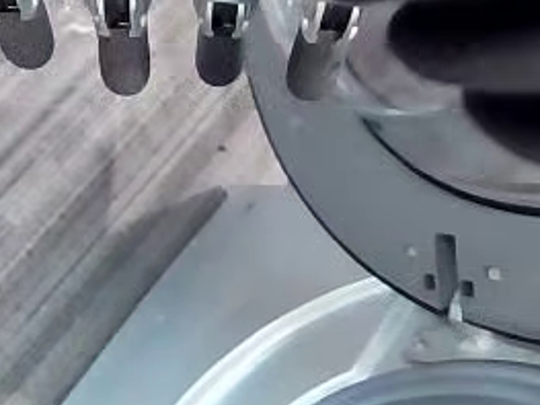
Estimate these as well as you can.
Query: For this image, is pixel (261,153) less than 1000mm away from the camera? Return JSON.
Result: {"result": true}
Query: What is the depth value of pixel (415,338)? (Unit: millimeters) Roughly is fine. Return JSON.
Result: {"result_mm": 388}
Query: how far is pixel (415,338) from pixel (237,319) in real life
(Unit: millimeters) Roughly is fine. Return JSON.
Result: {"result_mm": 158}
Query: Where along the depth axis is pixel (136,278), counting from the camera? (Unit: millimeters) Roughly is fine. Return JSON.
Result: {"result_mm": 671}
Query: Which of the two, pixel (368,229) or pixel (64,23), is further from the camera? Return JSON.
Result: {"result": "pixel (64,23)"}
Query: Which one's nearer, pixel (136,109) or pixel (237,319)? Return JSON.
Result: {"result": "pixel (237,319)"}
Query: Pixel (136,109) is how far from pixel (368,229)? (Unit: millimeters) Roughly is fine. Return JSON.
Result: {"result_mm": 358}
